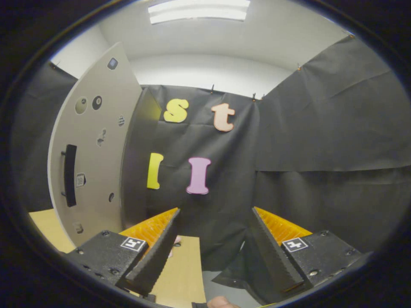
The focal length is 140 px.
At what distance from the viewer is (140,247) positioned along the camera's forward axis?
0.063 m

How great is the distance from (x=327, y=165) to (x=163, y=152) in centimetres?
103.8

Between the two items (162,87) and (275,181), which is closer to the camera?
(275,181)

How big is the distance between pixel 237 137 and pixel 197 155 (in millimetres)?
359

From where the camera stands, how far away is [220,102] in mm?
1120

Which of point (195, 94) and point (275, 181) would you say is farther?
point (195, 94)

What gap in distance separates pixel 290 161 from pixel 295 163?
1.88 inches

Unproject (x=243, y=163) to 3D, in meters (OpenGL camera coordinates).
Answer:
(0.288, -0.083, -1.040)

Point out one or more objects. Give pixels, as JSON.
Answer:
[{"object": "dark vertical handle", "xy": [70, 175]}, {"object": "shoe cabinet door", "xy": [93, 145]}, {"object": "tan tabletop", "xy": [183, 273]}]

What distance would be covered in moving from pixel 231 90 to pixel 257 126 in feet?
1.772

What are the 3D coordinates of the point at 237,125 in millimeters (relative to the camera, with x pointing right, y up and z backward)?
(248, 267, -1079)

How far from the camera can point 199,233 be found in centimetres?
94.6

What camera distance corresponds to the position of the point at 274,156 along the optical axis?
2.722ft

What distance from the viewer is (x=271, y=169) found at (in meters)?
0.840

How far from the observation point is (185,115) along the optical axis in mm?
1084

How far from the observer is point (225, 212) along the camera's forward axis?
99.0 cm

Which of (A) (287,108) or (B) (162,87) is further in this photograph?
(B) (162,87)

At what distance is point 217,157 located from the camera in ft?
3.383
